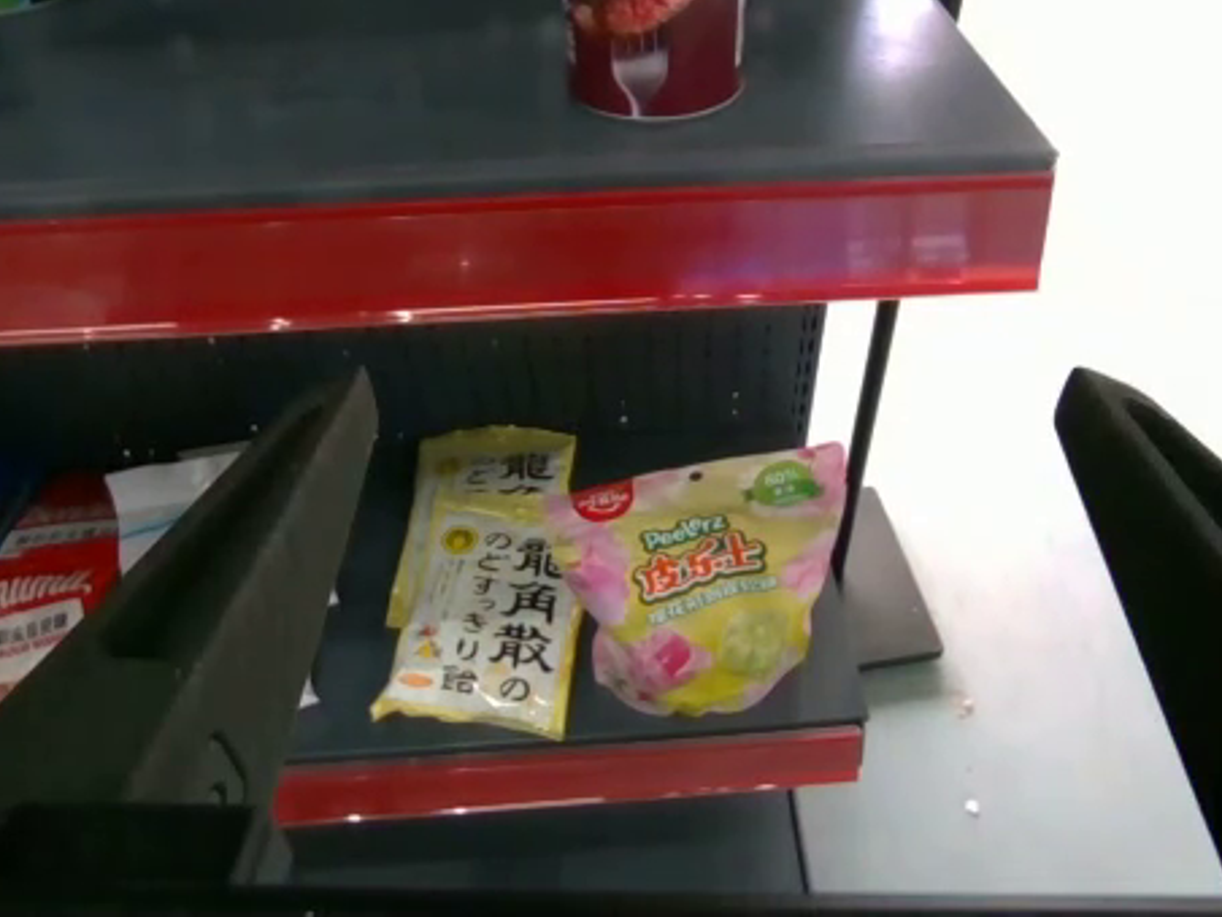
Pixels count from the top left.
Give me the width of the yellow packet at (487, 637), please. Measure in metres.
~0.121 m
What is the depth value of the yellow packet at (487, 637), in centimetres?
~63.6 cm
